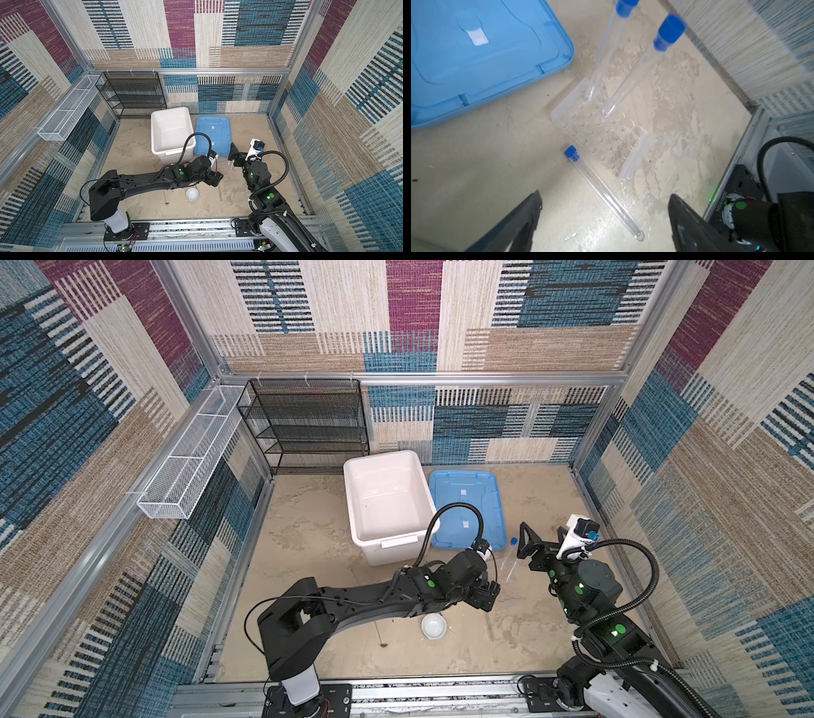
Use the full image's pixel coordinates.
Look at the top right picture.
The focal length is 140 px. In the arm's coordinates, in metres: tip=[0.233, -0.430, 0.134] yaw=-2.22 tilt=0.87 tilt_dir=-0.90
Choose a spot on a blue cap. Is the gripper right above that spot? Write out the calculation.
Blue cap: at (571, 153)
Where the gripper would land: (579, 191)
Offset right in the picture ≈ -0.015 m
Offset up in the picture ≈ 0.049 m
Picture right, in the arm's axes = (cos(yaw), sin(yaw)) = (cos(-2.22), sin(-2.22)) = (-0.605, -0.797)
Picture up, in the arm's axes = (-sin(yaw), cos(yaw)) = (0.797, -0.605)
Move = offset right × picture right + offset up × picture up = -0.015 × (-0.605, -0.797) + 0.049 × (0.797, -0.605) = (0.048, -0.018) m
Target = tip + move = (0.233, -0.430) + (0.048, -0.018) = (0.281, -0.448) m
Length of the move = √(0.048² + (-0.018)²) = 0.051 m
Lined up (within 0.02 m)? 0.051 ≥ 0.02, so no
